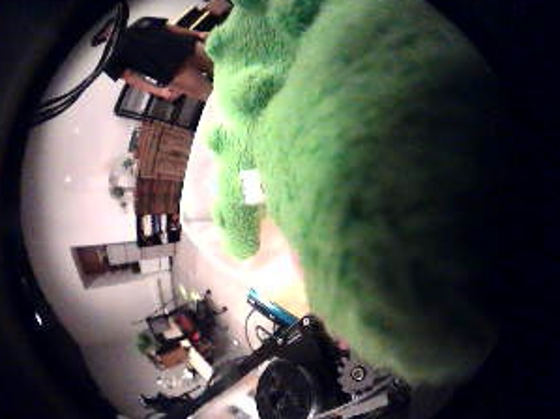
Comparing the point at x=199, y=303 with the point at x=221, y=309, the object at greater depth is the point at x=199, y=303.
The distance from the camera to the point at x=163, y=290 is 2.41 m.
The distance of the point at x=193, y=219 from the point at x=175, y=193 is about 2.21 m.
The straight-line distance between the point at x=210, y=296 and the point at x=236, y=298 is 0.68 m.
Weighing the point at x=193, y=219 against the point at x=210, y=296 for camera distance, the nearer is the point at x=193, y=219.
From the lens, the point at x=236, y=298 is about 1.57 m away.
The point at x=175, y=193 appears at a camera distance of 1.94 m.
